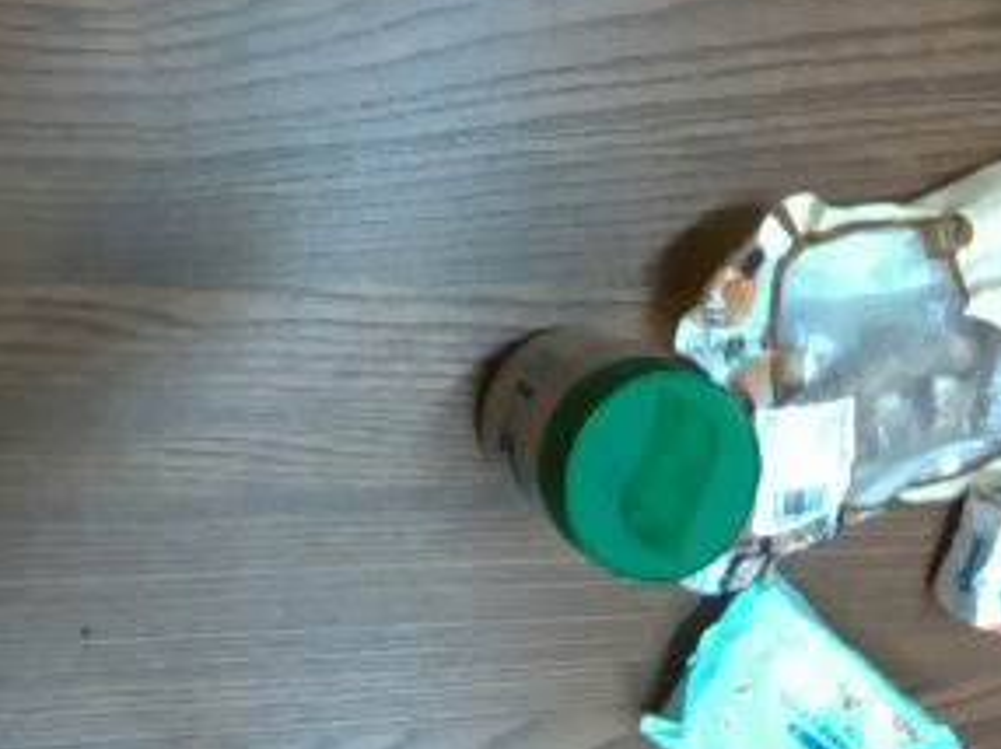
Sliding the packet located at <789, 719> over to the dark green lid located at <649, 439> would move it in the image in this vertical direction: up.
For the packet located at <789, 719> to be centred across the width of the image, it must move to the left.
